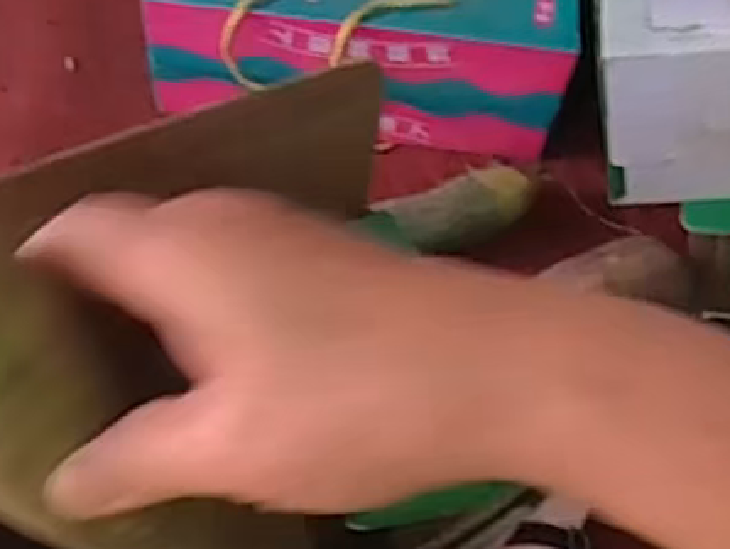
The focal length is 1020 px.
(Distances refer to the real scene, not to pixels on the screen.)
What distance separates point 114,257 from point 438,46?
1.948 feet

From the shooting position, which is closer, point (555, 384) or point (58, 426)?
point (555, 384)

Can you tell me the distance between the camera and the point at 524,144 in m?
0.870

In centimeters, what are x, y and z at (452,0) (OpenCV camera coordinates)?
(6.7, -21.0, 79.1)

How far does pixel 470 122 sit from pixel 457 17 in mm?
109

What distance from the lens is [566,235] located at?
34.42 inches

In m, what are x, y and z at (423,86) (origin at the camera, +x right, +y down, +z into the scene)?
(0.046, -0.148, 0.809)

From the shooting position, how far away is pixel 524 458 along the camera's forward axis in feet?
0.631

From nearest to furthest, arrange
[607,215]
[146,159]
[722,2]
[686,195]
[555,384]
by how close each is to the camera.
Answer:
[555,384] → [146,159] → [722,2] → [686,195] → [607,215]

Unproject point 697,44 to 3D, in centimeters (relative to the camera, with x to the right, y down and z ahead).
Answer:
(22.5, -15.5, 69.4)

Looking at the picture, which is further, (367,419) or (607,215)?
(607,215)

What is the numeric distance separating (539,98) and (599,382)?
0.657m

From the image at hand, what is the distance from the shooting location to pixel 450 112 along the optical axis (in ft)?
2.744

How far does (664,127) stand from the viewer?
726 mm

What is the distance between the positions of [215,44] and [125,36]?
0.137 metres

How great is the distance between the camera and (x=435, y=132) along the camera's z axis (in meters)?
0.877

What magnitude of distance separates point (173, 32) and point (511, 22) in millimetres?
262

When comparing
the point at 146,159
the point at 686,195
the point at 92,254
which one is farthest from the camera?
the point at 686,195

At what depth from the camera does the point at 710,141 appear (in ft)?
2.394

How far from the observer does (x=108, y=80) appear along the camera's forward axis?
2.957ft

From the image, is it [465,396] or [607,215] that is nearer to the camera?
[465,396]

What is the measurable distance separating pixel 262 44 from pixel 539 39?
0.212 meters

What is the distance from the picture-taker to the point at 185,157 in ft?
1.107
